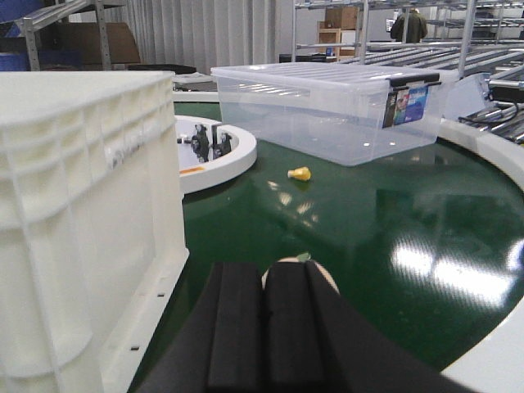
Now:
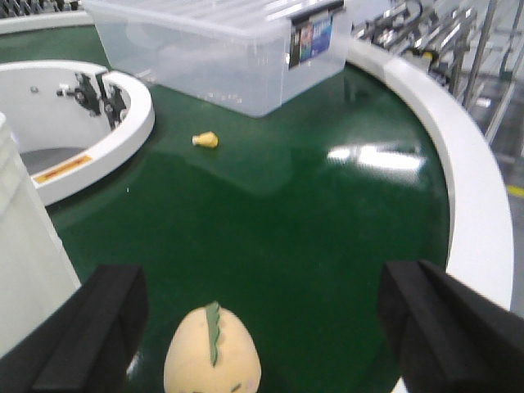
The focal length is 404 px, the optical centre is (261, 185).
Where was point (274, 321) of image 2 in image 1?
[354, 299]
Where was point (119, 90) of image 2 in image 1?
[230, 137]
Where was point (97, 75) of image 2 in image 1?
[213, 126]
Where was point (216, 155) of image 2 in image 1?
[307, 187]
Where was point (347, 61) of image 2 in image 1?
[439, 137]
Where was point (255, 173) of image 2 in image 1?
[343, 200]
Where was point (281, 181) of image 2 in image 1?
[367, 208]
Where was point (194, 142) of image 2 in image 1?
[289, 175]
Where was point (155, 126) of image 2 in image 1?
[256, 163]
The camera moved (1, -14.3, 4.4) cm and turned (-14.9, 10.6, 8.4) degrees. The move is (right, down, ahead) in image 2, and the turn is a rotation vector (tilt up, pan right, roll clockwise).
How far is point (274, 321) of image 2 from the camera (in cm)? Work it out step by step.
Match in image 1: (354, 299)
Lens distortion: small
With the camera's turn undone = (354, 299) rotated by (14.9, -10.6, -8.4) degrees = (283, 181)
Disparity in y = 181 - 321 = -140 px
Pixels from centre = 181 - 185 = -4 px
Depth = (focal length * move down - pixels from centre * move ahead) / disparity = (404 * (-14.3) - (-4) * 4.4) / (-140) = (-5777.2 - (-17.6)) / (-140) = -5759.6 / (-140) = 41.1 cm
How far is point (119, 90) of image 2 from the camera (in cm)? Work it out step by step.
Match in image 1: (230, 137)
Lens distortion: small
With the camera's turn undone = (230, 137) rotated by (14.9, -10.6, -8.4) degrees = (132, 32)
Disparity in y = 32 - 90 = -58 px
Pixels from centre = 32 - 185 = -153 px
Depth = (focal length * move down - pixels from centre * move ahead) / disparity = (404 * (-14.3) - (-153) * 4.4) / (-58) = (-5777.2 - (-673.2)) / (-58) = -5104 / (-58) = 88.0 cm
